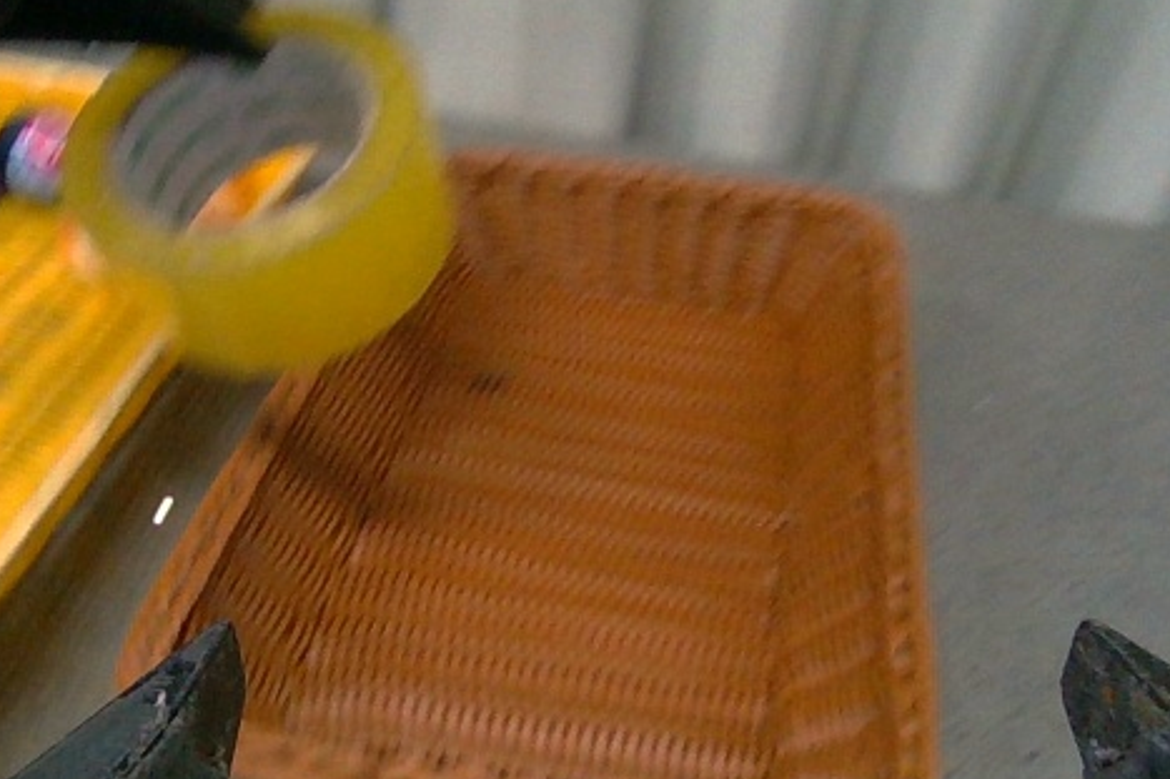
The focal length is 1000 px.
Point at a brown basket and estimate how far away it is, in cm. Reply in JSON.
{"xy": [562, 572], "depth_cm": 39.5}
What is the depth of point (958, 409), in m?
0.50
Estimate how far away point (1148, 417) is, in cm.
50.5
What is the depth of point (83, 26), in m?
0.28
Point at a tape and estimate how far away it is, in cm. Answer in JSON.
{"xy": [279, 291], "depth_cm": 28.1}
